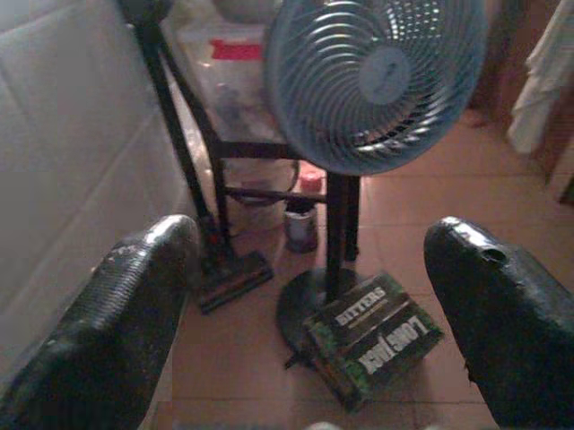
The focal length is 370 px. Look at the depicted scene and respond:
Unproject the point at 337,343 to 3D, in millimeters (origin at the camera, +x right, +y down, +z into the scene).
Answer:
(93, 252, 711)

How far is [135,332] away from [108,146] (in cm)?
60.3

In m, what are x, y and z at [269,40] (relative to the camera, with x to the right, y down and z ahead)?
(-0.020, -0.171, 0.360)

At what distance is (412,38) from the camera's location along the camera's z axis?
1.251ft

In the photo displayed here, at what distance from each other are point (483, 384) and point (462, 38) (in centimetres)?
41.7

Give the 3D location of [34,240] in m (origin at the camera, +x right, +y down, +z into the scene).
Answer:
(-0.311, 0.032, 0.445)

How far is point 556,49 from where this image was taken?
3.501 feet

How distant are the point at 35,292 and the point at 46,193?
0.123 meters

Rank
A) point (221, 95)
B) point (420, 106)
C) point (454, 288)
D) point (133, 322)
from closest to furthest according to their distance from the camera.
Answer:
point (133, 322) < point (454, 288) < point (420, 106) < point (221, 95)

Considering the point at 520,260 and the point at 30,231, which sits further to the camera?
the point at 30,231

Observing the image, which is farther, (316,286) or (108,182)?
(316,286)

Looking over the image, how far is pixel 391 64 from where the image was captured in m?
0.378

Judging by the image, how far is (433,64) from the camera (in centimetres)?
39.9

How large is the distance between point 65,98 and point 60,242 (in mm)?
195

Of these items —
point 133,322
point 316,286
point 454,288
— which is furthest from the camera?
point 316,286

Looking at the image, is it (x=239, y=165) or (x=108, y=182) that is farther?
(x=239, y=165)

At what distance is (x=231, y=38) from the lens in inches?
24.94

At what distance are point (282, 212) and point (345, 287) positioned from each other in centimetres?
29.4

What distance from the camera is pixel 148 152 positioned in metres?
0.728

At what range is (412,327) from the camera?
73.1 cm

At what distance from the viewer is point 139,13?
2.126ft

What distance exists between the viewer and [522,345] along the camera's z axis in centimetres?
6.3

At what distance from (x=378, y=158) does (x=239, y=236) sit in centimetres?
71.5
